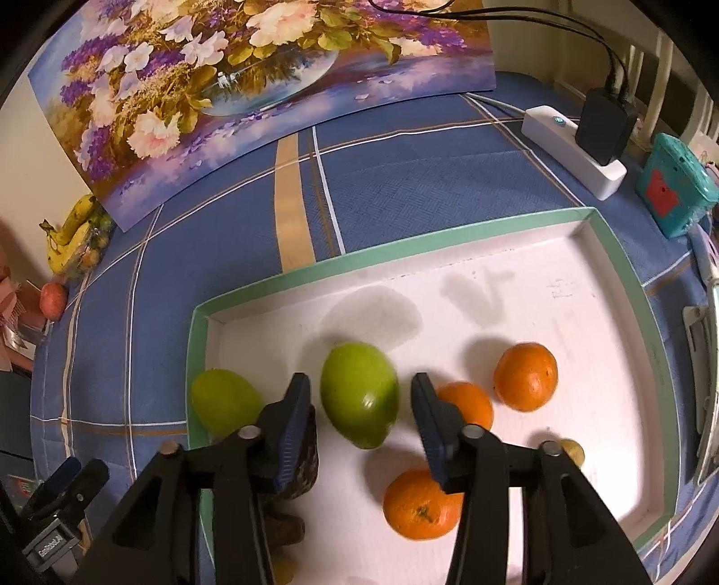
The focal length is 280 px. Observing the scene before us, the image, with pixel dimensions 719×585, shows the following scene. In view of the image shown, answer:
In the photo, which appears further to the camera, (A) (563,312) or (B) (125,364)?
(B) (125,364)

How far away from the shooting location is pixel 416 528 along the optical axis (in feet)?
0.29

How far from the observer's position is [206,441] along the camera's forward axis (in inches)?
5.48

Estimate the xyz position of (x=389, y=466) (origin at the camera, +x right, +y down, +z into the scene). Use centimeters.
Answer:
(1.7, 8.3, 12.8)

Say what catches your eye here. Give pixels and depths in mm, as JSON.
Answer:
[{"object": "oranges", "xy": [525, 375], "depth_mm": 105}]

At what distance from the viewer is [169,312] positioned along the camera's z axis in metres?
0.21

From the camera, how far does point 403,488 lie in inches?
3.95

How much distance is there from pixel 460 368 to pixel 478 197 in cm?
12.6

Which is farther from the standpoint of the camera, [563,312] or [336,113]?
[336,113]

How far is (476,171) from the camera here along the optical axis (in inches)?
7.51

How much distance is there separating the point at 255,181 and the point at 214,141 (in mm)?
101

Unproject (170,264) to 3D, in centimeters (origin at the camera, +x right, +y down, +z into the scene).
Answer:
(-18.9, -4.5, 22.9)

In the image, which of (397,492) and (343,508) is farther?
(343,508)

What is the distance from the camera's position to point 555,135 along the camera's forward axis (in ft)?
0.55

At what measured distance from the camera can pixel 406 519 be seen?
0.09 metres

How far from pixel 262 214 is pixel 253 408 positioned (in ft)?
0.52

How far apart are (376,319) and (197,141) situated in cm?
30.5

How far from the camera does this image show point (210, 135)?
246 mm
